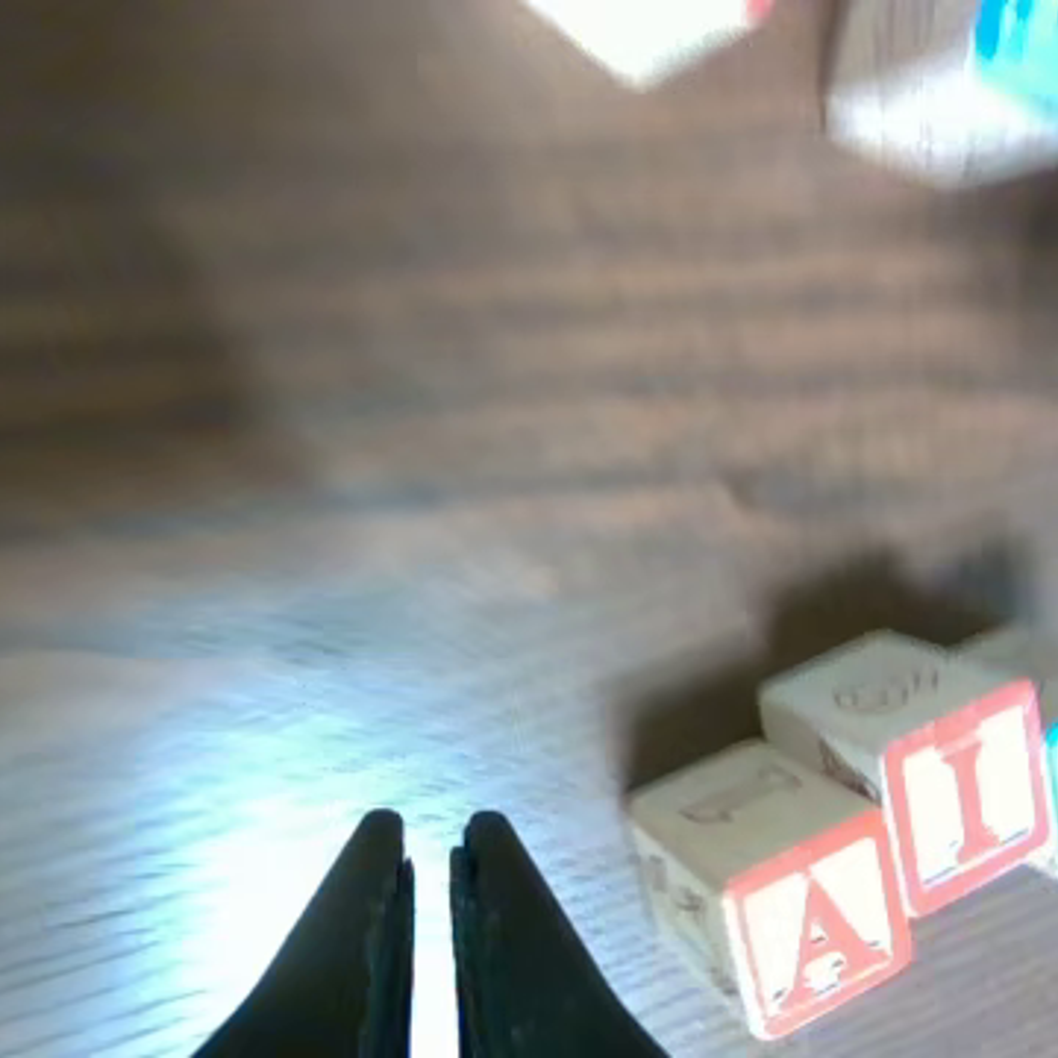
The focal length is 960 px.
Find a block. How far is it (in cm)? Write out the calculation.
Pixel: (765, 865)
Edges: (665, 933), (885, 834)
Size in the image = √((885 - 665)² + (933 - 834)²) = 241 px
Actual size ≈ 3.8 cm
Distance = focal length × actual size / size in the image = 960 × 3.8 / 241 = 15.1 cm
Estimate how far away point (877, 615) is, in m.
0.17
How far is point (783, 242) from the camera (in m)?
0.16
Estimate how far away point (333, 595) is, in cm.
14.3
